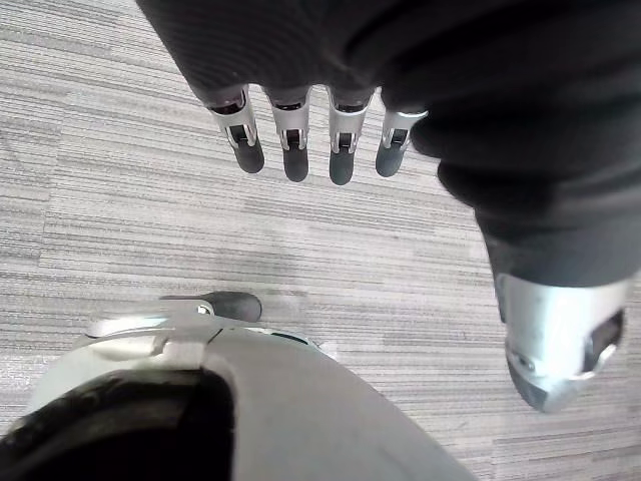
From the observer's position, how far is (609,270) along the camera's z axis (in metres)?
0.07

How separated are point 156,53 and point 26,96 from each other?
0.23 m

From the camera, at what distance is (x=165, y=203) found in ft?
1.82

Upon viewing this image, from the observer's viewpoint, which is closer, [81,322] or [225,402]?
[225,402]

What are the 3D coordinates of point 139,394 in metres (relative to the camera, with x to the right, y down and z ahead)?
(-0.078, 0.059, 0.125)

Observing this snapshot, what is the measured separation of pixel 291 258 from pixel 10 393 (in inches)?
20.22

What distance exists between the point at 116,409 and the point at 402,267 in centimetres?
61.7

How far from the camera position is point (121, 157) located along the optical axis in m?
0.54

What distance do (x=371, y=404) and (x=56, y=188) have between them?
63.9 cm

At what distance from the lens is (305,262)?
61.9 cm

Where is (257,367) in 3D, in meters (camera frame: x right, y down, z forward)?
(-0.033, 0.053, 0.139)

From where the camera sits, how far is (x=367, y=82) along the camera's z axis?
0.07 metres

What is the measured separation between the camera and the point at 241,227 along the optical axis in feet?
1.93

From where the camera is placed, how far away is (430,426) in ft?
2.26

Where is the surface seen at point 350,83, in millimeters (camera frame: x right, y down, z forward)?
(5, -44, 81)

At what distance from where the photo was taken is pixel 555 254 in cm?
7.0

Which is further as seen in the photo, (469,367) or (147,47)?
(469,367)

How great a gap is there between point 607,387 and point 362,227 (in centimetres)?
84.2

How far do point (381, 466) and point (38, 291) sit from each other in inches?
25.18

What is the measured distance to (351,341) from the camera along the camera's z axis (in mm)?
643

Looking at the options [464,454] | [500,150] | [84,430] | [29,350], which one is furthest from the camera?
[464,454]

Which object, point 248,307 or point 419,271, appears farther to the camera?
point 419,271

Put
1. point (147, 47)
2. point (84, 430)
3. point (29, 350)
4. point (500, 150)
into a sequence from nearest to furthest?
point (500, 150) → point (84, 430) → point (29, 350) → point (147, 47)
